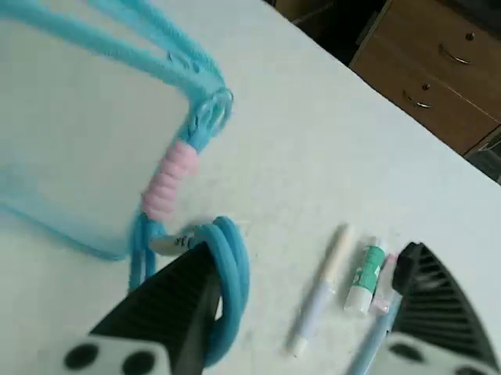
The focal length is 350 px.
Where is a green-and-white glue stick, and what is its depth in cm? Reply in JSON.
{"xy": [357, 304], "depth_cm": 31.4}
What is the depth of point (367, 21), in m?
1.704
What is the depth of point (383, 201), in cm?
39.6
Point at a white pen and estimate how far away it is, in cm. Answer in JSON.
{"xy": [324, 288], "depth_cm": 32.3}
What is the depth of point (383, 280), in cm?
33.7
